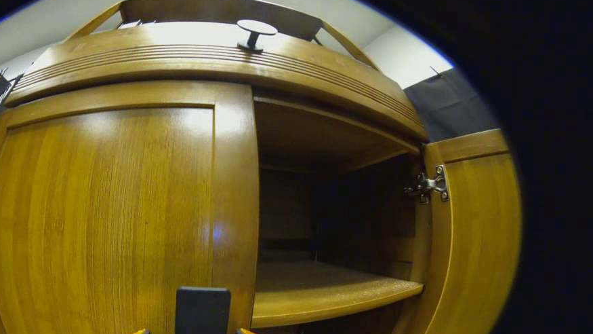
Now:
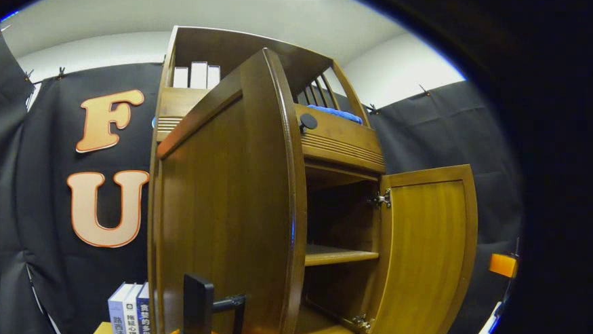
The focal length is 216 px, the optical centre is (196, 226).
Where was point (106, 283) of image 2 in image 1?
hidden
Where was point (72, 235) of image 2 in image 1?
hidden
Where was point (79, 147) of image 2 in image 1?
hidden
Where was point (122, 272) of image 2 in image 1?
hidden
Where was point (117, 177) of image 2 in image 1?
hidden
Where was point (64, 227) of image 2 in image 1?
hidden
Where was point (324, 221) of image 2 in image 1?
[334, 229]
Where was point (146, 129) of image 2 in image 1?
hidden
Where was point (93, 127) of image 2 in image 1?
hidden
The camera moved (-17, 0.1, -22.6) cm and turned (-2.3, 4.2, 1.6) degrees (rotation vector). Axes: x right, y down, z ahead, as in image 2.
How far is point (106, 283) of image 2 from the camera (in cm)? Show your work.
Match in image 1: hidden, so can't triangulate
Depth: about 78.8 cm
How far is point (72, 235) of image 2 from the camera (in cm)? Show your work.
Match in image 1: hidden, so can't triangulate
Depth: about 75.5 cm
